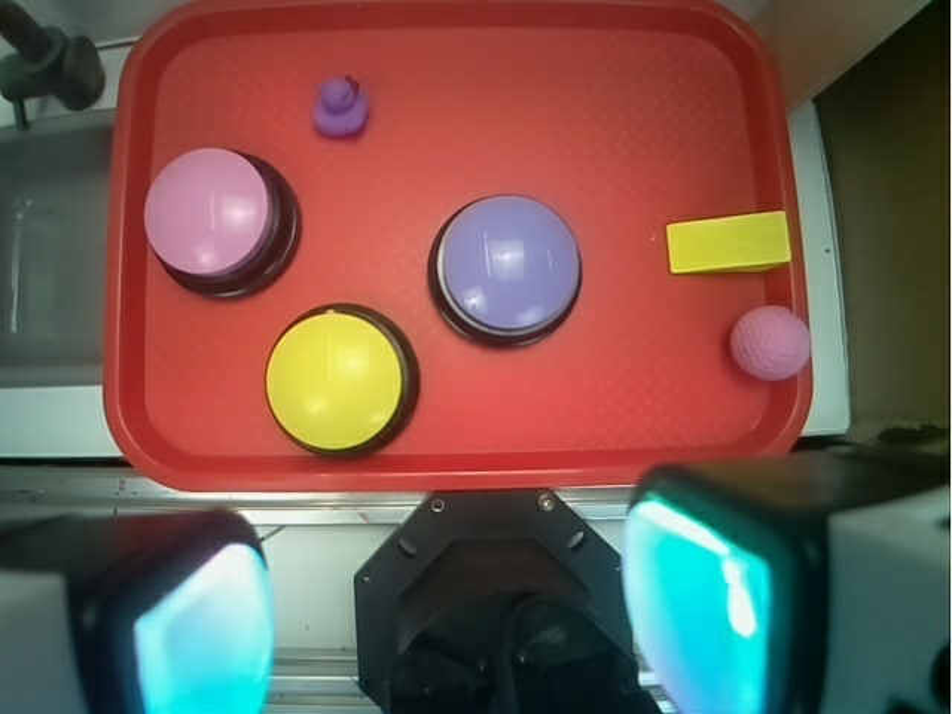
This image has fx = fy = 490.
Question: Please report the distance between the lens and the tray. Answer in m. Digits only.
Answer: 0.285

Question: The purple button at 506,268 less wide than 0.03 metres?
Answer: No

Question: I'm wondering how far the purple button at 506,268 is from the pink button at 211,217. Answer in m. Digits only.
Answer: 0.160

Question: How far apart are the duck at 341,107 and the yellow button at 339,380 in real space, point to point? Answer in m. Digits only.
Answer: 0.157

